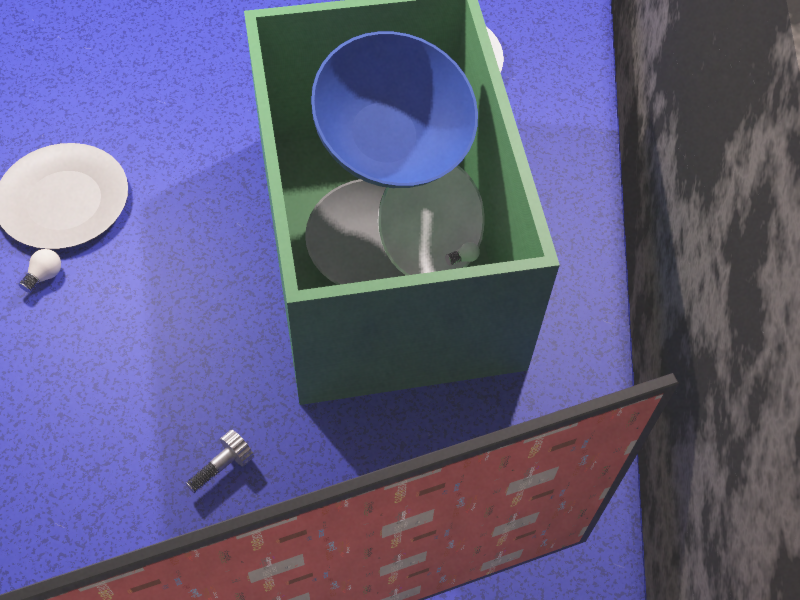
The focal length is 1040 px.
[request] What's the depth to the surface at (295, 209)?
[reply] 1.275 metres
[request] How far would I have to move to get from the bulb @ (40, 269) to the bowl @ (430, 222) in a straight line?
[reply] 0.451 metres
[request] How far back from the lens is the bulb @ (40, 269)?
[reply] 1.190 metres
[request] Length of the straight line joining the surface at (295, 209) and the bolt @ (222, 460)?
[reply] 0.345 metres
[request] Does the camera see the surface at (223, 576) from a shorter distance than the bowl @ (430, 222)?
[reply] Yep
